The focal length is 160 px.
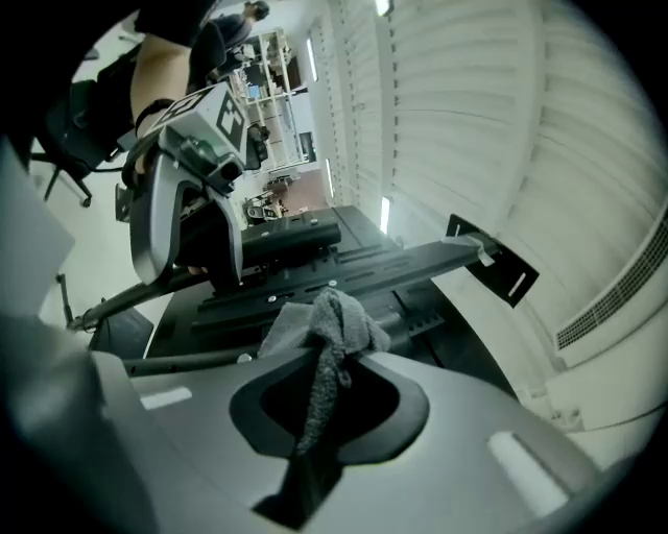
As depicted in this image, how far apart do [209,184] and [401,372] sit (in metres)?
0.209

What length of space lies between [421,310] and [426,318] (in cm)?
5.6

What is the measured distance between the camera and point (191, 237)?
0.403ft

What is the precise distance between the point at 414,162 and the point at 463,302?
70.26 inches

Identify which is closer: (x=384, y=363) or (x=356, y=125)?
(x=384, y=363)

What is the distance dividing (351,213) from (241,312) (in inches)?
23.19

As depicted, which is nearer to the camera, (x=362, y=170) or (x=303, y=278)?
(x=303, y=278)

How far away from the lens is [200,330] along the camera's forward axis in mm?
180

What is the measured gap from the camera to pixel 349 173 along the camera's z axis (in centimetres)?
355.4

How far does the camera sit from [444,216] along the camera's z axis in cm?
150.7

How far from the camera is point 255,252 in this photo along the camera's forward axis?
25.6 centimetres

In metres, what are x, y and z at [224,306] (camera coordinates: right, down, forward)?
(-0.169, 0.060, 0.209)

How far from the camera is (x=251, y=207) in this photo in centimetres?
355.6

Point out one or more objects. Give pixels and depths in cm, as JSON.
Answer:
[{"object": "crumpled grey fabric cloth", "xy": [336, 316], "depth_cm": 9.8}]

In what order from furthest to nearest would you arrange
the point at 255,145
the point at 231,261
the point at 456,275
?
the point at 255,145 → the point at 456,275 → the point at 231,261

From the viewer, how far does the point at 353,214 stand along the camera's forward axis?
658 millimetres

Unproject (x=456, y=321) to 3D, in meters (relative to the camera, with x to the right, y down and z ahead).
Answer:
(0.239, 0.108, 0.255)

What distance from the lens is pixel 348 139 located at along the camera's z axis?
9.632ft
